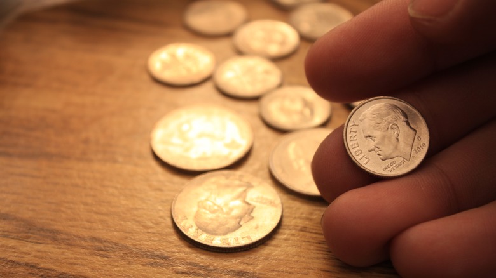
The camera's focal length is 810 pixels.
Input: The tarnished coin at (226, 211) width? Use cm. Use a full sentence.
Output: The width of the tarnished coin at (226, 211) is 2.4 centimetres.
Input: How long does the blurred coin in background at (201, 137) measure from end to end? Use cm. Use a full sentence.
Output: At full length, the blurred coin in background at (201, 137) measures close to 2.5 centimetres.
